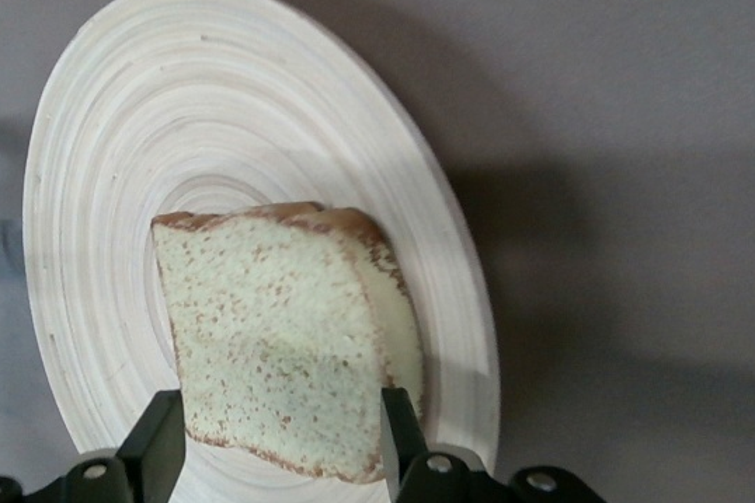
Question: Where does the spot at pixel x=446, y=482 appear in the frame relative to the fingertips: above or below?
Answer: Below.

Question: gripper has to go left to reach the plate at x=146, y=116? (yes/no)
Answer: Yes.

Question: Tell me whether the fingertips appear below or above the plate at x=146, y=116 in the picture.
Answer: Below.

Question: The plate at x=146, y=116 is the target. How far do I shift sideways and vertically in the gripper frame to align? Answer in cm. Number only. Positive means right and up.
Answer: -7.2, 9.6

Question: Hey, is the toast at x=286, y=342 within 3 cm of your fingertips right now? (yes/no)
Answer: No.

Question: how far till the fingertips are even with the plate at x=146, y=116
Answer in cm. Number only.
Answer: 11.8

